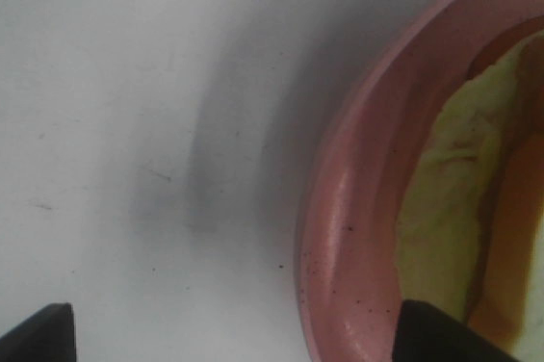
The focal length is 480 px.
Q1. What's the forward offset of the round pink plate at column 341, row 251 from the fingertips along the tool axis in cm? Just the number.
A1. 7.5

Q2. Tell me whether the jaws would still fall short of the sandwich at column 439, row 192 once pushed 3 centimeters along their axis. Write 1 for yes and 0 for no.
A2. 1

Q3. to point at the sandwich at column 439, row 192 how must the gripper move in left right and up down
Answer in cm. Just the number. Positive means right and up.
A3. 7.3, 1.8

Q4. Side offset from my fingertips to the round pink plate at column 341, row 251 in cm? Just the number. Count right as positive.
A4. 4.4

